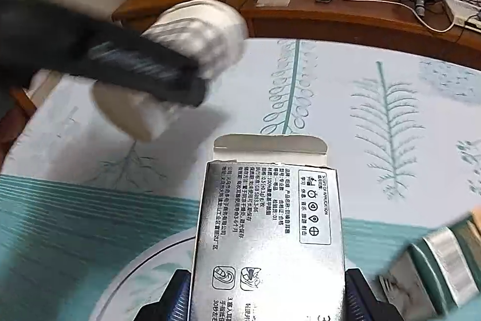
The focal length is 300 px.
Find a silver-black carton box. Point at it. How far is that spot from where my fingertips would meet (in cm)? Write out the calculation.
Where the fingertips would meet: pixel (268, 283), depth ≈ 12.9 cm
Silver-black carton box: pixel (268, 284), depth ≈ 12.2 cm
Forward = object depth − fingertip depth = 12.2 − 12.9 = -0.7 cm
Right of the fingertips ≈ 0.0 cm
Down from the fingertips ≈ -0.1 cm
Total distance = √(forward² + right² + down²) = √((-0.7)² + 0.0² + (-0.1)²) = 0.7 cm
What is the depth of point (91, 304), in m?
0.179
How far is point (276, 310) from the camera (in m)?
0.118
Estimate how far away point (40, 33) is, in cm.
6.2
